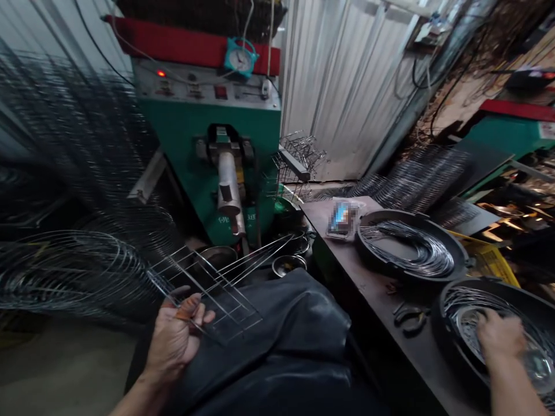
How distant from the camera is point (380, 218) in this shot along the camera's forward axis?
768 millimetres

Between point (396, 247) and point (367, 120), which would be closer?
point (396, 247)

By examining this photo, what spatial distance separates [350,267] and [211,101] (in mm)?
770

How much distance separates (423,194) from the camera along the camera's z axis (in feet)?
3.67

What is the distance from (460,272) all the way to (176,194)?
1.19m

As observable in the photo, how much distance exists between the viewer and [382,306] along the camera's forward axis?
19.10 inches

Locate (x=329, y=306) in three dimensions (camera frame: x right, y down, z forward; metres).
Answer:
(0.132, 0.332, 0.440)

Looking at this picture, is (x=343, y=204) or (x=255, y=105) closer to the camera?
(x=255, y=105)

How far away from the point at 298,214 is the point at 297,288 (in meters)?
0.59

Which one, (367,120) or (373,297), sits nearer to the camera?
(373,297)

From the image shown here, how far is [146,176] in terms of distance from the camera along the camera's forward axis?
1.776ft

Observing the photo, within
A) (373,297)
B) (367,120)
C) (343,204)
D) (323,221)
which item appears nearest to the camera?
(373,297)

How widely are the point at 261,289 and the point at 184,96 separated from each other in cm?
71.3

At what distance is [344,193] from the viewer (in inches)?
65.28

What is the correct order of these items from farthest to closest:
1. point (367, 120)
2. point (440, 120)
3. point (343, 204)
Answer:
point (440, 120)
point (367, 120)
point (343, 204)

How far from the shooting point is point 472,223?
1.23 meters

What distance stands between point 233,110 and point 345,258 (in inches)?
27.77

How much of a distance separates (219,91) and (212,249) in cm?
95.3

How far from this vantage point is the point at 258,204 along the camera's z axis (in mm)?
802

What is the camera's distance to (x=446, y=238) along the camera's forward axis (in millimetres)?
634

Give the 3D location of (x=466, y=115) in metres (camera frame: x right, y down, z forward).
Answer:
(1.927, -1.254, 1.649)

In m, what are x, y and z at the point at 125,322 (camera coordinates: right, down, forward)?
(-0.608, 0.625, 0.829)

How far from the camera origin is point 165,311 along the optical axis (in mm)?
316
